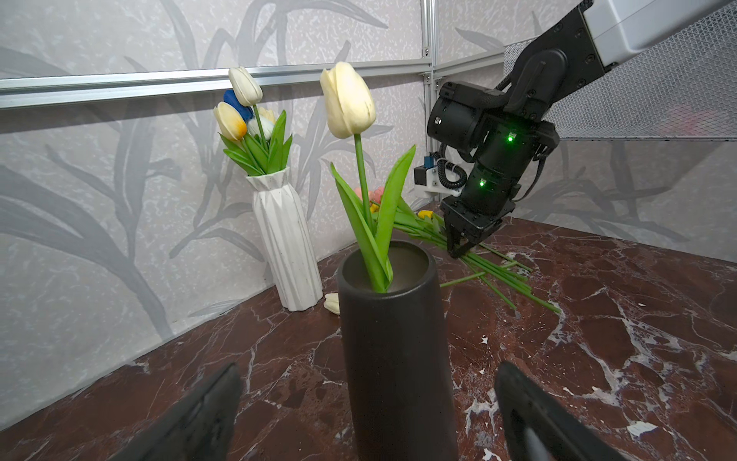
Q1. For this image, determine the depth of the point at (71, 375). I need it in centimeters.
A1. Looks like 42.7 cm.

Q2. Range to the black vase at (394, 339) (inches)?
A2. 6.2 in from the camera.

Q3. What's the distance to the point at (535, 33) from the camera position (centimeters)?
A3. Approximately 57.6 cm.

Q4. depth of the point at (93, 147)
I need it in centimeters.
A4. The point at (93, 147) sits about 39.1 cm away.

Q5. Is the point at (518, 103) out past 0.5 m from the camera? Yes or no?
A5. No

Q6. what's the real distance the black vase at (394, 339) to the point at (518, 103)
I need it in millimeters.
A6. That's roughly 249 mm.

